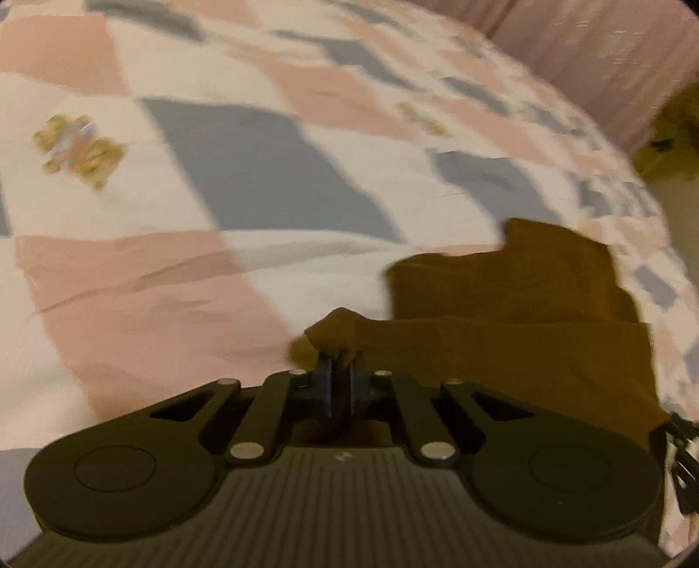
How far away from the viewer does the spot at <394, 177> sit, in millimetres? 263 mm
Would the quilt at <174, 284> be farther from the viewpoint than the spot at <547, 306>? no
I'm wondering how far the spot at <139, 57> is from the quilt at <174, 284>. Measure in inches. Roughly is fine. 8 in
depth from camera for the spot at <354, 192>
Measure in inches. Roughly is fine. 9 in
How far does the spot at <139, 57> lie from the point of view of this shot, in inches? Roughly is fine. 7 in
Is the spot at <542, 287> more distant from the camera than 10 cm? yes
